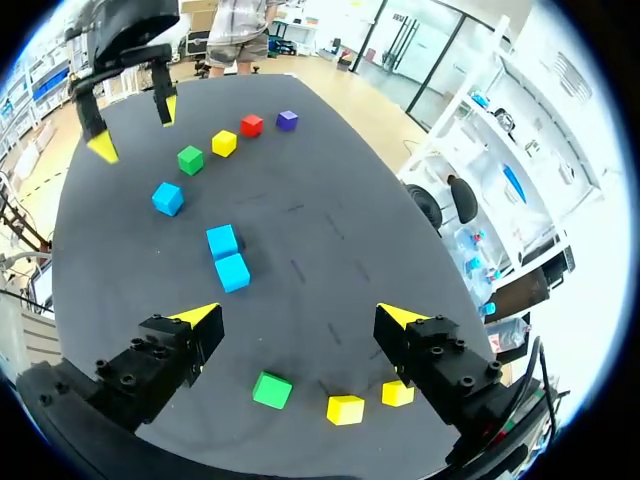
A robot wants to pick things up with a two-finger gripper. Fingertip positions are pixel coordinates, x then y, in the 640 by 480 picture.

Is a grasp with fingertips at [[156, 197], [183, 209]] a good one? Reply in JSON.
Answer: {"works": true}

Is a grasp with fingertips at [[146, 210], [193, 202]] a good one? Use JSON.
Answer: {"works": true}

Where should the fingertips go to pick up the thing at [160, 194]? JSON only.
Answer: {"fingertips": [[163, 229], [175, 181]]}

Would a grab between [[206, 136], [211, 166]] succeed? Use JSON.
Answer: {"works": false, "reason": "slips"}

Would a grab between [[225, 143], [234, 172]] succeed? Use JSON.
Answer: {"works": false, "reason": "finger_hits_object"}

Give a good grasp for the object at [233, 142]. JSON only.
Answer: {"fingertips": [[210, 158], [240, 138]]}

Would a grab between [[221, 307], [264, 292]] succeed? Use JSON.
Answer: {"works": false, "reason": "misses"}

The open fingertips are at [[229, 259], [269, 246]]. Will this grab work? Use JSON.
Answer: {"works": false, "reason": "finger_hits_object"}

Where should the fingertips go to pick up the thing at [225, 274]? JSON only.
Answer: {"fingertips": [[212, 284], [254, 268]]}

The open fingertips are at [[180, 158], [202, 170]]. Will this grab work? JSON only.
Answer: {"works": true}

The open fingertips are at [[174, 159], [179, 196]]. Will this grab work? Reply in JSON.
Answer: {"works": false, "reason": "slips"}

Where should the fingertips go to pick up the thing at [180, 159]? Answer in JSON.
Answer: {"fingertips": [[176, 176], [205, 153]]}

